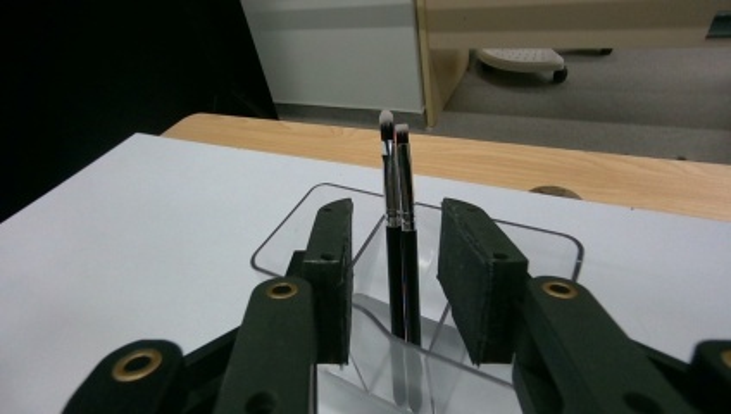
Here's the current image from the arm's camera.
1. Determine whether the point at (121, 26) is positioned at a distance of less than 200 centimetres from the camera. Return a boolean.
True
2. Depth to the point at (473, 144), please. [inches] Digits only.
15.9
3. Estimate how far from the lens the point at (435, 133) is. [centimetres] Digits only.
150.9
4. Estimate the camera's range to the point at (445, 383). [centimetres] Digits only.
14.7
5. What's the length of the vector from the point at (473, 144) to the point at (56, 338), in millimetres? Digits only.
409
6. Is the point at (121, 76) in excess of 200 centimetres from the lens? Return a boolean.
False
